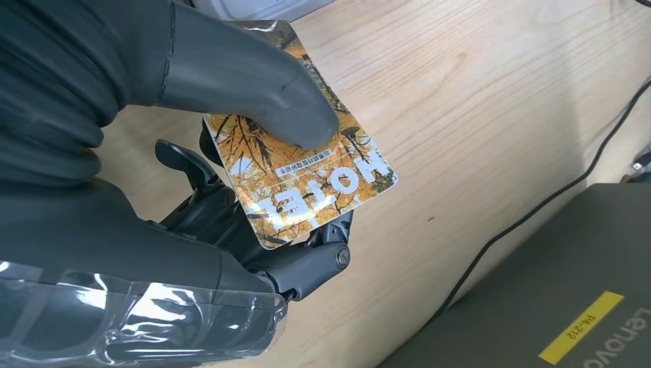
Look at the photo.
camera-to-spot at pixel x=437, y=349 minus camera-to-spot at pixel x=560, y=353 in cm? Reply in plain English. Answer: Taking the spot at pixel x=560, y=353 as the reference, the spot at pixel x=437, y=349 is farther away by 5.5 centimeters.
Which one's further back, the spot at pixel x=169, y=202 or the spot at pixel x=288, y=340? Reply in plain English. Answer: Between the spot at pixel x=169, y=202 and the spot at pixel x=288, y=340, the one lying at greater depth is the spot at pixel x=288, y=340.
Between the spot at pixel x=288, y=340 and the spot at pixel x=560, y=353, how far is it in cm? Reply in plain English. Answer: The distance of the spot at pixel x=560, y=353 from the spot at pixel x=288, y=340 is about 19.9 centimeters.
